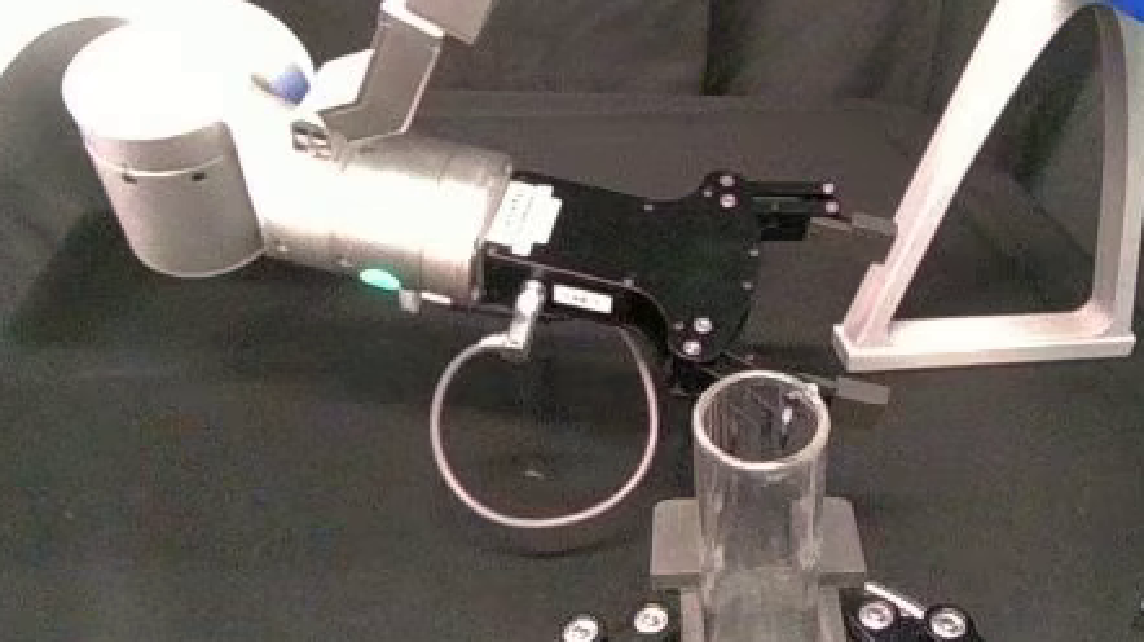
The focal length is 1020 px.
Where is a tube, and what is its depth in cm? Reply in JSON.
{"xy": [762, 423], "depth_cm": 13.9}
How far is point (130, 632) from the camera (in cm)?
34.5
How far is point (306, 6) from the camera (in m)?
0.777
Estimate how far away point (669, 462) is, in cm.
44.2
